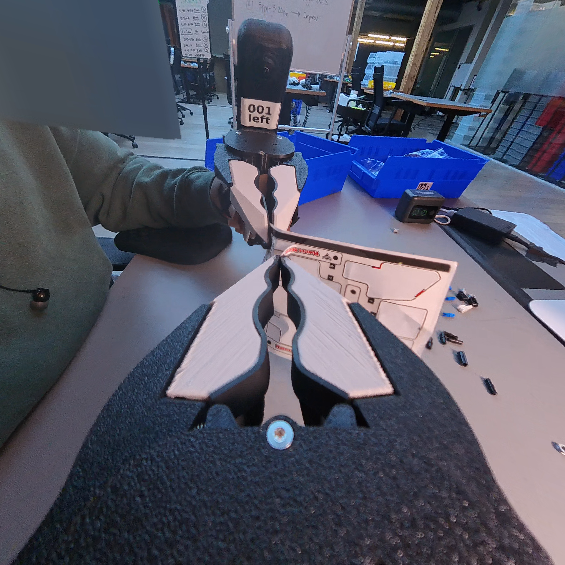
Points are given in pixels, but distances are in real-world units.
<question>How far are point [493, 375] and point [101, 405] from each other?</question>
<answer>39 cm</answer>
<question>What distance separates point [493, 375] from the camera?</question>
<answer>26 cm</answer>
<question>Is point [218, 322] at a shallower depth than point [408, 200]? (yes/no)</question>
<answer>yes</answer>
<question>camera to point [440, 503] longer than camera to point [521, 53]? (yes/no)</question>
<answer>no</answer>
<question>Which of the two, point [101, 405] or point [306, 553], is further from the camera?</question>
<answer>point [101, 405]</answer>
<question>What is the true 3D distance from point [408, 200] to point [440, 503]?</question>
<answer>54 cm</answer>
